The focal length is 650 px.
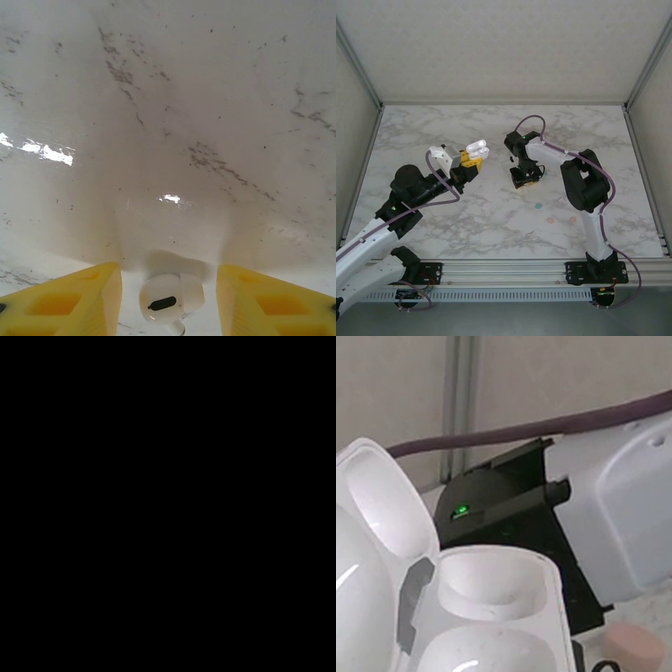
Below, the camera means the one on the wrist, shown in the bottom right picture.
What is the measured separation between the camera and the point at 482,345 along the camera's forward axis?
36.01 inches

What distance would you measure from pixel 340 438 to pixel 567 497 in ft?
1.932

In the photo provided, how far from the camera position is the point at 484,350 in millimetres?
917

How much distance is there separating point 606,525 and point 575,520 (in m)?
0.011

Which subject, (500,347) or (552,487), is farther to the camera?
(500,347)

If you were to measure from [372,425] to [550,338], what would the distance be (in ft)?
0.844

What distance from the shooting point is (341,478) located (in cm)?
8.3

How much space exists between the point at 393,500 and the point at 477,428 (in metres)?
0.876

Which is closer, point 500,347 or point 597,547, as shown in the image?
point 597,547

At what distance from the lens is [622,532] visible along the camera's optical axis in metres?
0.236

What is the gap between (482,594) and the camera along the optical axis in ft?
0.327

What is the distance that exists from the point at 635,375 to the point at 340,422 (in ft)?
1.192

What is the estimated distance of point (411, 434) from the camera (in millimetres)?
894

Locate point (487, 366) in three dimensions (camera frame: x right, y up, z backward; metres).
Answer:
(-0.024, 0.193, -0.923)

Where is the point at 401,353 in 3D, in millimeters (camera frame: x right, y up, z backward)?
(-132, 194, -840)

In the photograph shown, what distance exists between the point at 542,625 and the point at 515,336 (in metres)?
0.836

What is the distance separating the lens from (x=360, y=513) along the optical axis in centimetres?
8.4

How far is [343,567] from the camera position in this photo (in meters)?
0.071

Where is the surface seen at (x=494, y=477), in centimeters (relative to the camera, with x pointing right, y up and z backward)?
(-0.4, 1.1, -27.5)

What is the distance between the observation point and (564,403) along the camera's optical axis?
869mm
